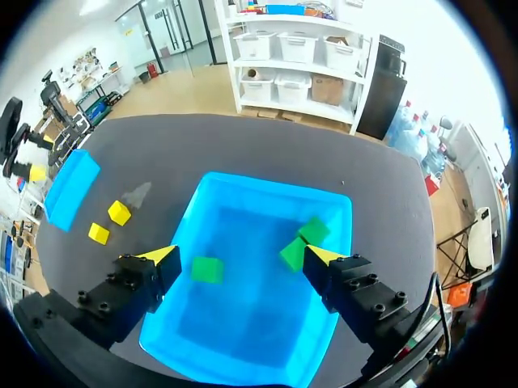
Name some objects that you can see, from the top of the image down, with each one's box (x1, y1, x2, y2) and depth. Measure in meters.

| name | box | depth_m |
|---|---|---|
| white plastic bin | [241, 69, 275, 101] | 1.278 |
| white plastic bin | [275, 73, 312, 104] | 1.164 |
| brown cardboard box | [312, 74, 344, 106] | 1.172 |
| blue plastic tray | [140, 172, 352, 387] | 0.156 |
| yellow cube | [108, 200, 131, 226] | 0.237 |
| green cube | [298, 217, 330, 247] | 0.178 |
| green cube | [280, 237, 306, 272] | 0.169 |
| green cube | [191, 256, 223, 284] | 0.173 |

